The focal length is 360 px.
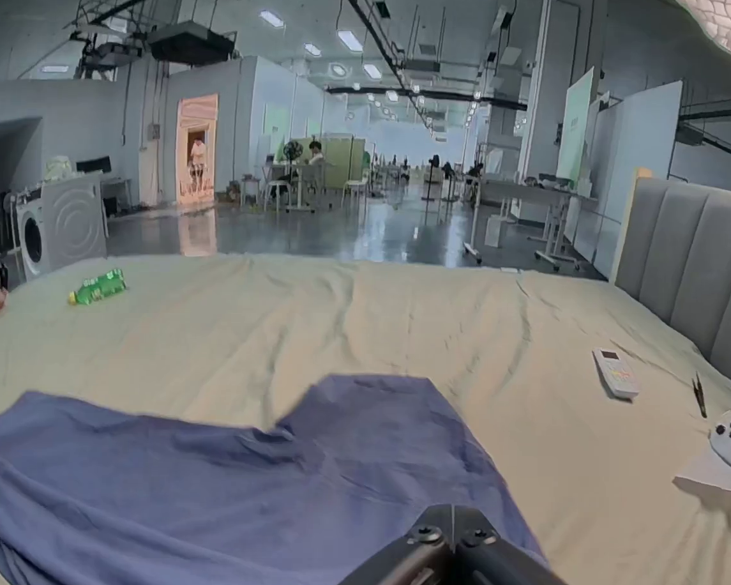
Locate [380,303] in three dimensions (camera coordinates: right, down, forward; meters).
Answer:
(0.028, 0.022, 0.717)

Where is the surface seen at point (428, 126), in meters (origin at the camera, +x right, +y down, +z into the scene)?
(1.081, -3.306, 6.731)

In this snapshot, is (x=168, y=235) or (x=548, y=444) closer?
(x=548, y=444)

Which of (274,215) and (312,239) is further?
(274,215)

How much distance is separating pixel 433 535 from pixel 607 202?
373.6 cm

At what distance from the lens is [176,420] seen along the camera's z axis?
1.230 feet

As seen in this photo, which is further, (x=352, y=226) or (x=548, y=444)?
(x=352, y=226)

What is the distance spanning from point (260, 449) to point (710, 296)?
817mm

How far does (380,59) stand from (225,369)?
8069 mm

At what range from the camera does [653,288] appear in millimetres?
706

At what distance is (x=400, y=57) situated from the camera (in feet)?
22.39

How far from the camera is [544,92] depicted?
480.7 cm

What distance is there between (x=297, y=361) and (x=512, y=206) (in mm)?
6030

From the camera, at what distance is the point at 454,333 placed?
593 mm

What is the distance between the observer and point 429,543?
0.07 metres

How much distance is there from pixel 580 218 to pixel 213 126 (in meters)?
6.85

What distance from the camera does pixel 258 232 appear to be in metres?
4.36

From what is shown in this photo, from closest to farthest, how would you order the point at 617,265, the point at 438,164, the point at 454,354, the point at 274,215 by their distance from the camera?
1. the point at 454,354
2. the point at 617,265
3. the point at 274,215
4. the point at 438,164

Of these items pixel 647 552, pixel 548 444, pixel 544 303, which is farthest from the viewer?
pixel 544 303

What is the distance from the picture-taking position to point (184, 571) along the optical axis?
20.7cm

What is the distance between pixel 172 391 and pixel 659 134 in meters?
3.09

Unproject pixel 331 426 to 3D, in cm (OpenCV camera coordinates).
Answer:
(-3.8, 13.1, 34.7)

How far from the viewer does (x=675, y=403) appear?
1.241 ft
